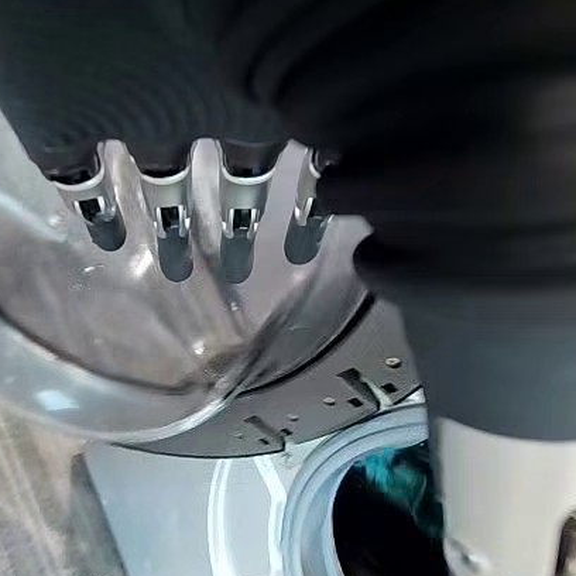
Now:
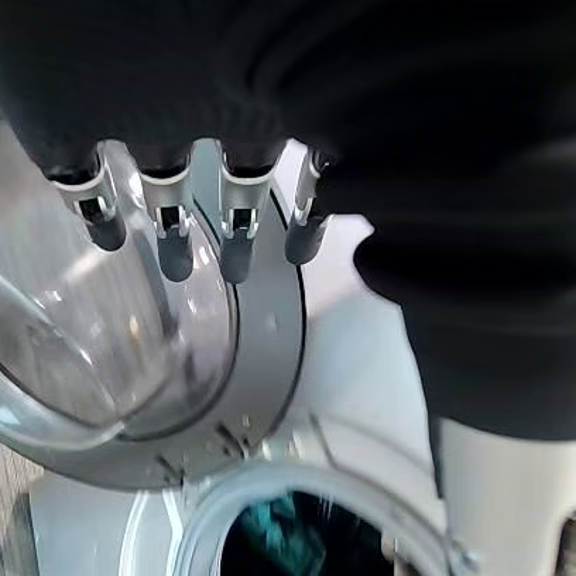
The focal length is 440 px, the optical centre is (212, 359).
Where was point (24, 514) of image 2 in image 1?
[84, 478]
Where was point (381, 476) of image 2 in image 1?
out of view
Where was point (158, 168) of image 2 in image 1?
on the gripper
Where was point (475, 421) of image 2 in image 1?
on the gripper
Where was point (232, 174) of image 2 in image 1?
on the gripper
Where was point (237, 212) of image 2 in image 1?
on the gripper
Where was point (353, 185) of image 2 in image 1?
on the gripper
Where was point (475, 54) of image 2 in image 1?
on the gripper
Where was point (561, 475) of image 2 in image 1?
on the gripper
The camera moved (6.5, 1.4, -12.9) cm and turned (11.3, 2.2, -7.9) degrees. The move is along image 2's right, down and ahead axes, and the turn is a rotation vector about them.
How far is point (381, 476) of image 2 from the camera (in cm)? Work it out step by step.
In image 1: out of view, so can't triangulate
Depth by eye ≈ 39.6 cm
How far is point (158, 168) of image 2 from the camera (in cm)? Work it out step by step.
In image 1: it moves with the camera, so can't triangulate
Depth by eye ≈ 11.6 cm
